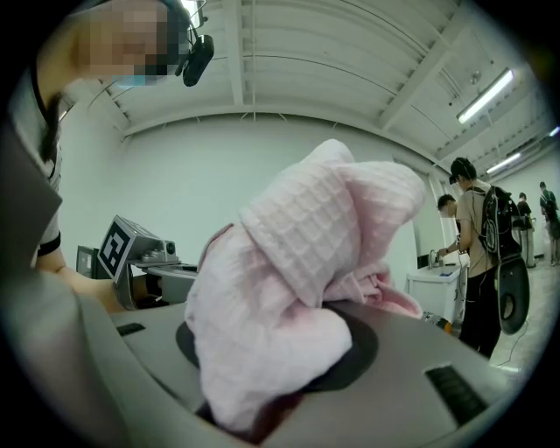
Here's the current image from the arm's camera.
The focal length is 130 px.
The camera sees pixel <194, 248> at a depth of 39.0in.
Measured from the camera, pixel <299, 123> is 51.8in away.
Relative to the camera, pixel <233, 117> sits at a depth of 48.6in.
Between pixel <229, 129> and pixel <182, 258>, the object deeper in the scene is pixel <229, 129>.
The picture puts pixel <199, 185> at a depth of 42.0in.
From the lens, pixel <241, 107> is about 42.8in away.
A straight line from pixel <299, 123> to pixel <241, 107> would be 26.5in long.
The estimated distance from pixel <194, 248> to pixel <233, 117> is 57.2in.
